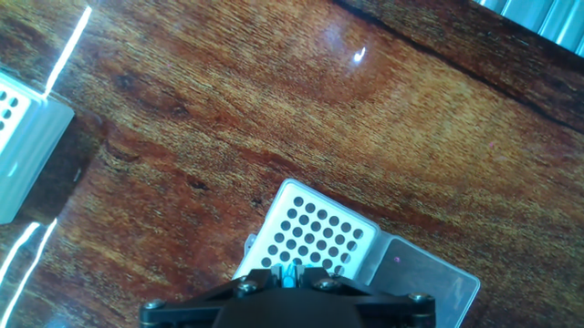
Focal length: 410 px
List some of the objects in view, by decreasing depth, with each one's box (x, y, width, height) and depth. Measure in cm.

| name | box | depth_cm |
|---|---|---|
| white plastic box | [0, 73, 74, 151] | 33.5 |
| translucent plastic container | [234, 179, 246, 149] | 32.0 |

